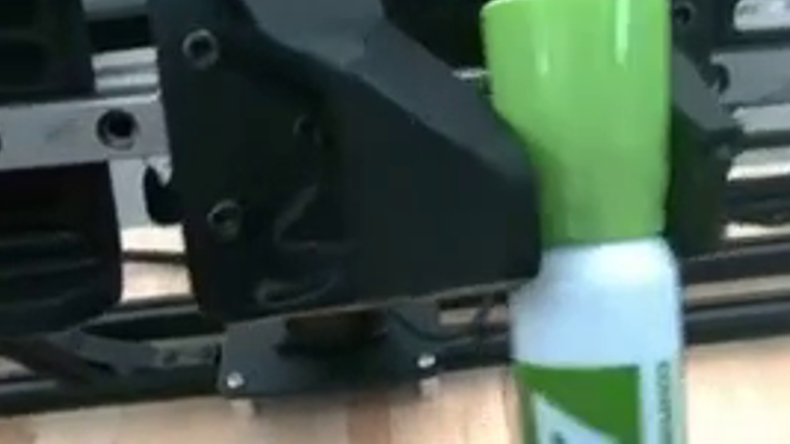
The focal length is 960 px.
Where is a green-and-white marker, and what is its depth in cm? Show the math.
Position in the image: (581, 28)
Edge pixels: (520, 398), (682, 389)
Apparent size = sqrt((682 - 520)**2 + (398 - 389)**2) = 162 px
Physical size ~ 1.6 cm
Depth = focal length * physical size / apparent size = 960 * 1.6 / 162 = 9.5 cm
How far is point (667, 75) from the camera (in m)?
0.097
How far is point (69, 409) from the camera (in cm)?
55.6
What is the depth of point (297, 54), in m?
0.121
